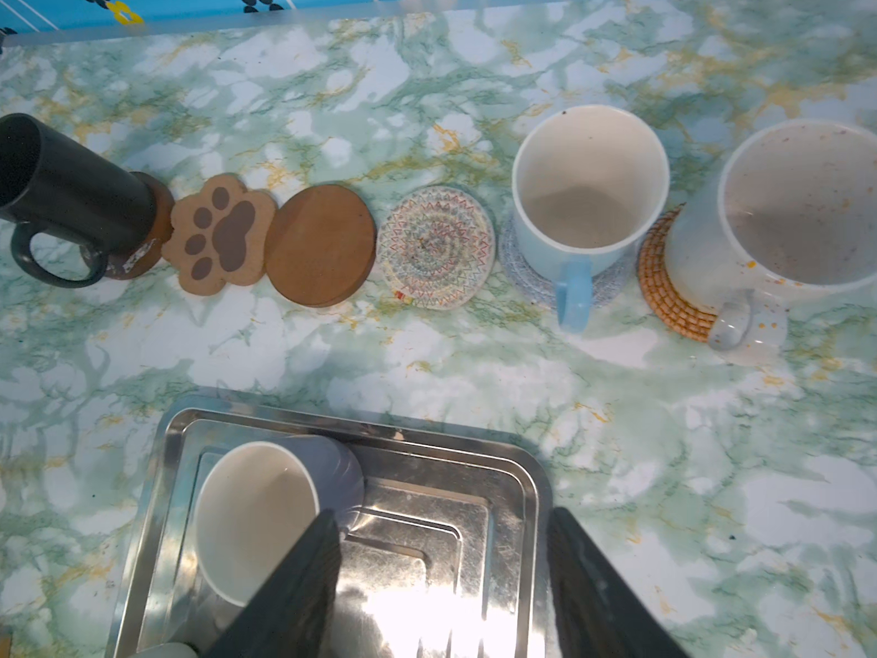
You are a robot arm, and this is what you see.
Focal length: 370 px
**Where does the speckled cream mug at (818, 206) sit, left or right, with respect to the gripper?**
Right.

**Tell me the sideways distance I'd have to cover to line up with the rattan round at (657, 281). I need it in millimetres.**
174 millimetres to the right.

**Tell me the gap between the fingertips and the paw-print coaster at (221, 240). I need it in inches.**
14.5 inches.

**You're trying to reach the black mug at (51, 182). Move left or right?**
Left.

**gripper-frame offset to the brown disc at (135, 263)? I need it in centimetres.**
30.7 centimetres to the left, 3.6 centimetres down, 29.8 centimetres forward.

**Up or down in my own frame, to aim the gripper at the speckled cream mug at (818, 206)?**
Up.

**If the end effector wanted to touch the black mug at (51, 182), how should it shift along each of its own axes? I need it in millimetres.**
309 millimetres to the left, 45 millimetres up, 248 millimetres forward.

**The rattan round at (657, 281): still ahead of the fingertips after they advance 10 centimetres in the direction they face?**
Yes.

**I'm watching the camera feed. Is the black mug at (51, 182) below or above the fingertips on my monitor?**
Above.

